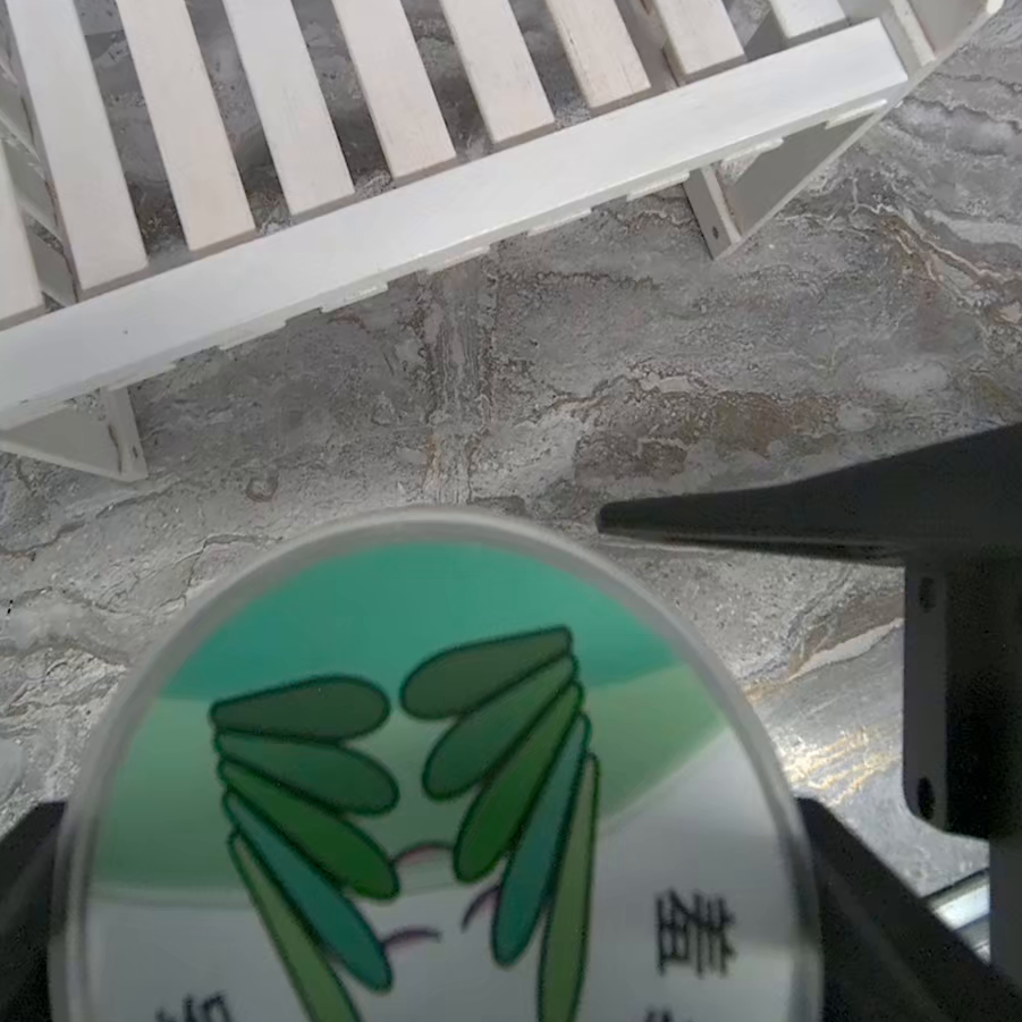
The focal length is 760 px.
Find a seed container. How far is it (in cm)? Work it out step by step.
Pixel: (436, 879)
Endpoints: (62, 825), (802, 825)
Size in the image = 802 − 62 = 740 px
Physical size ≈ 8.2 cm
Depth = focal length × physical size ÷ size in the image = 760 × 8.2 ÷ 740 = 8.4 cm
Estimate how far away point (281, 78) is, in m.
0.22
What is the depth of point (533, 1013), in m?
0.08
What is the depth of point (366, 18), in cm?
22.7
